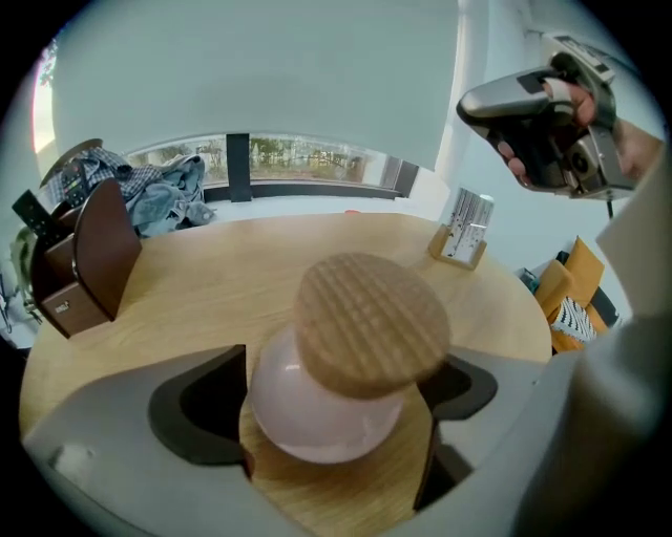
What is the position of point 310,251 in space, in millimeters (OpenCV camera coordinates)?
(-37, -23, 225)

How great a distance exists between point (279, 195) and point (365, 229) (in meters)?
0.47

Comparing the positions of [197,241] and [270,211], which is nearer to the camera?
[197,241]

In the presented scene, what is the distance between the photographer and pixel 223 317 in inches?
4.81

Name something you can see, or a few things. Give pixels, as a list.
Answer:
- pink container [326,409]

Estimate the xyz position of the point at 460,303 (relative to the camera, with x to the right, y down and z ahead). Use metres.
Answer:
(0.181, 0.053, 0.193)

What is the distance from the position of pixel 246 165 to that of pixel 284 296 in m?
0.53

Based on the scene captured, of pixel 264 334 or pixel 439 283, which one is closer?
pixel 264 334

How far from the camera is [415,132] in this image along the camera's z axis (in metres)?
0.54

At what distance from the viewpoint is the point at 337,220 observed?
1.083 feet

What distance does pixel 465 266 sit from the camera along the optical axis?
0.28m

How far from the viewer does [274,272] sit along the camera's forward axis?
179 millimetres

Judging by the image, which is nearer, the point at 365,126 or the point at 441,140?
the point at 365,126

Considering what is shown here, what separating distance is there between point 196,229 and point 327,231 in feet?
0.78

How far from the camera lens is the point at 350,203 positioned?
69.0cm

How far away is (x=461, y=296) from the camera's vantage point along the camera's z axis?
20.7 cm

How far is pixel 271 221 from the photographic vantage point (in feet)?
0.91

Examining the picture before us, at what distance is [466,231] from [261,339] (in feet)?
1.18
